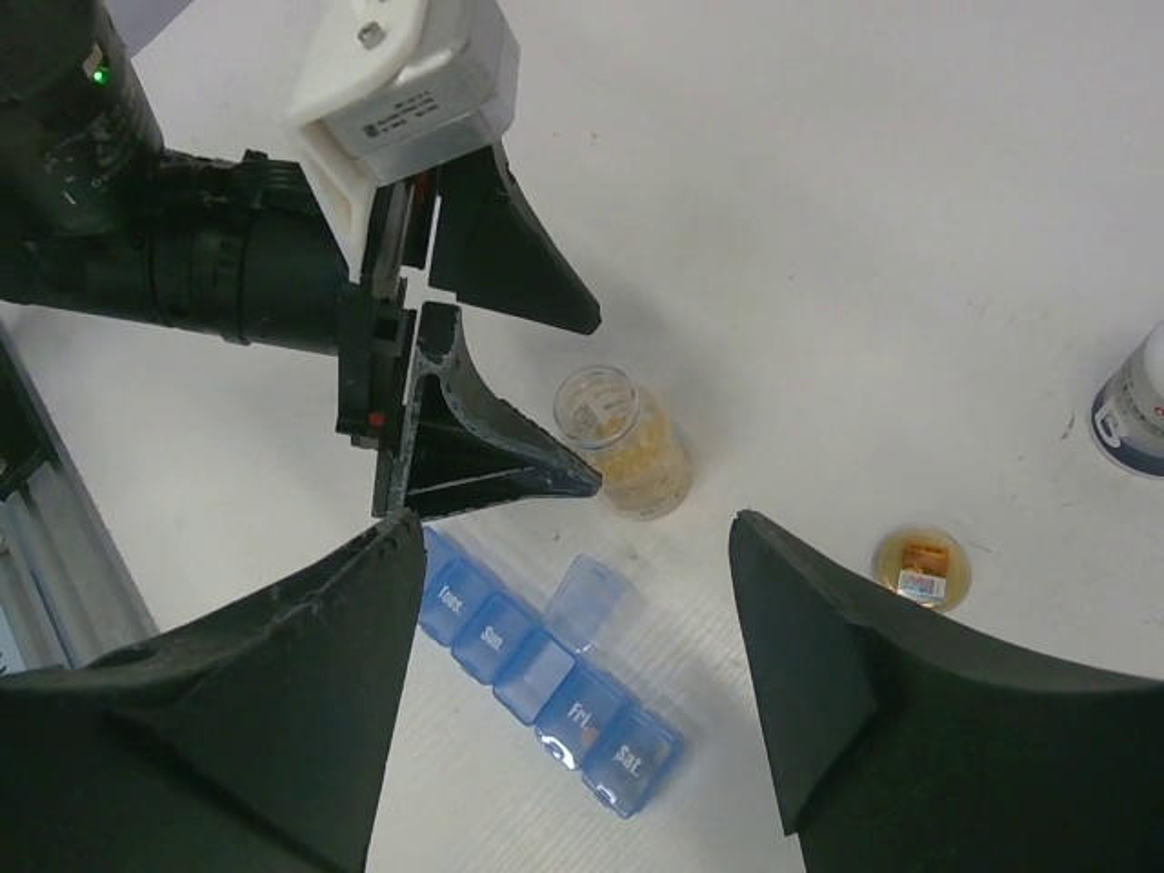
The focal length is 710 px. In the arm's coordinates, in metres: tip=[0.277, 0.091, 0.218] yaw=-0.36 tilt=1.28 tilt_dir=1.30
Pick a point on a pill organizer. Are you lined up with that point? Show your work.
Pill organizer: pixel (522, 653)
Spot straight below the gripper: (710, 637)
Offset right in the picture: about -0.086 m
Offset up in the picture: about -0.007 m
Picture right, in the arm's axes = (cos(yaw), sin(yaw)) = (cos(-0.36), sin(-0.36)) = (0.936, -0.352)
Picture up, in the arm's axes = (-sin(yaw), cos(yaw)) = (0.352, 0.936)
Move = offset right * picture right + offset up * picture up = -0.086 * (0.936, -0.352) + (-0.007) * (0.352, 0.936) = (-0.083, 0.024) m
Target = tip + move = (0.277, 0.091) + (-0.083, 0.024) = (0.194, 0.115) m
Distance to move = sqrt((-0.083)^2 + 0.024^2) = 0.086 m
Lined up (within 0.02 m)? 0.086 >= 0.02, so no
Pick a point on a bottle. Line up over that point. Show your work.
Bottle: pixel (612, 419)
Spot straight below the gripper: (710, 637)
Offset right in the picture: about -0.022 m
Offset up in the picture: about 0.075 m
Picture right, in the arm's axes = (cos(yaw), sin(yaw)) = (cos(-0.36), sin(-0.36)) = (0.936, -0.352)
Picture up, in the arm's axes = (-sin(yaw), cos(yaw)) = (0.352, 0.936)
Move = offset right * picture right + offset up * picture up = -0.022 * (0.936, -0.352) + 0.075 * (0.352, 0.936) = (0.006, 0.078) m
Target = tip + move = (0.277, 0.091) + (0.006, 0.078) = (0.283, 0.169) m
Distance to move = sqrt(0.006^2 + 0.078^2) = 0.078 m
Lined up before the move (within 0.02 m)? 0.078 >= 0.02, so no
